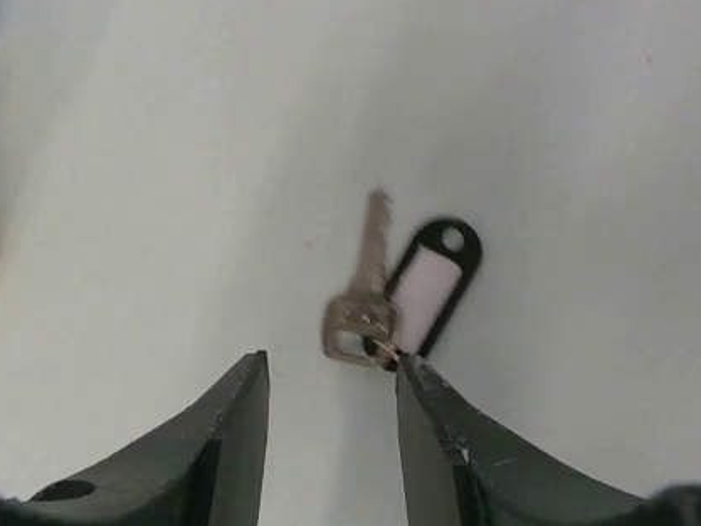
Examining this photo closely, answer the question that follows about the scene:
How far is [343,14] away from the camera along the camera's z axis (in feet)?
0.699

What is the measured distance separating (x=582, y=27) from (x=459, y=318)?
9.1cm

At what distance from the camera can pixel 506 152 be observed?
0.194 m

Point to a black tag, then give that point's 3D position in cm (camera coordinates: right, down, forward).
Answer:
(394,298), at (1.3, 1.1, 19.8)

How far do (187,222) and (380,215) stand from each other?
6.6cm

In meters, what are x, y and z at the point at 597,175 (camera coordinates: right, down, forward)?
(0.069, -0.024, 0.187)

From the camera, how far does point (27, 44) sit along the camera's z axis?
244 millimetres

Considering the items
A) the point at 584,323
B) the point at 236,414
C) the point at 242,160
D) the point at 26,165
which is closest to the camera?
the point at 236,414

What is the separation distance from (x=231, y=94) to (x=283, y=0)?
1.38 inches

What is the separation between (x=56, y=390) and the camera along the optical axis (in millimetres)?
228

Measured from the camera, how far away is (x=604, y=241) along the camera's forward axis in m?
0.185

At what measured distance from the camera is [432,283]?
0.196 meters

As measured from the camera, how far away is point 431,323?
195 millimetres

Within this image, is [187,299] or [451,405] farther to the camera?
[187,299]

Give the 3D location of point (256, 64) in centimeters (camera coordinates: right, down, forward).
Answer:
(-3.1, -6.5, 21.9)

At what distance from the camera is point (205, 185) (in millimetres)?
220

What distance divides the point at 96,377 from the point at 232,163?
0.088 metres

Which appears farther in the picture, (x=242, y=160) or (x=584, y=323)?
(x=242, y=160)
